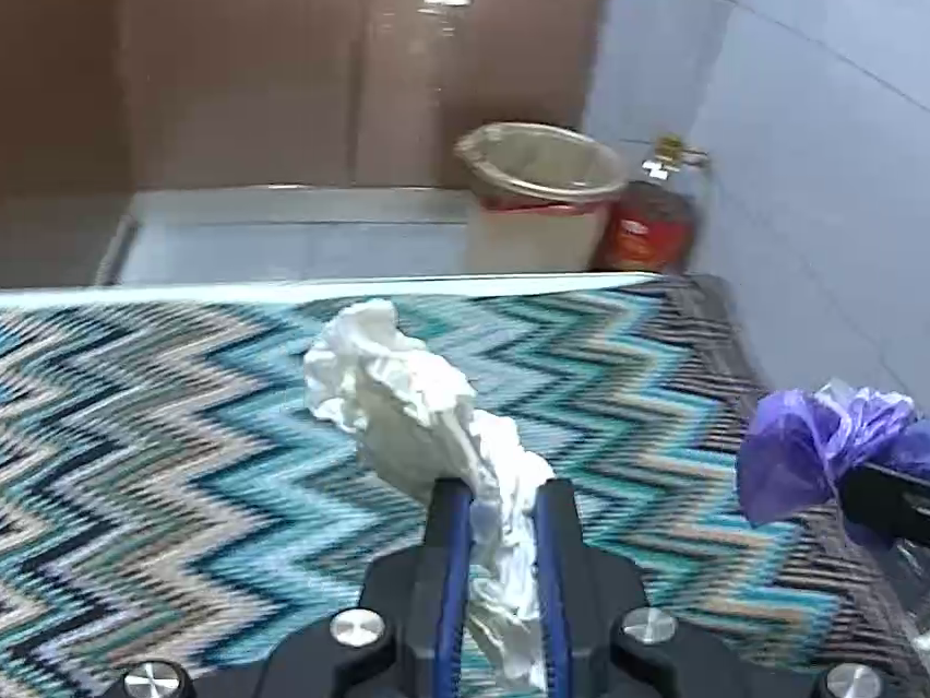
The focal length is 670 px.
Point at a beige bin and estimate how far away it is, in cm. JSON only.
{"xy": [552, 220], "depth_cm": 104.6}
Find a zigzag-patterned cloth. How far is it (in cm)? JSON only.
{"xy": [24, 505], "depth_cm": 24.9}
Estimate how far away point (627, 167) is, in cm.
118.2
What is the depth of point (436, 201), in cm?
135.9
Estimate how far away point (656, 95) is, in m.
1.14
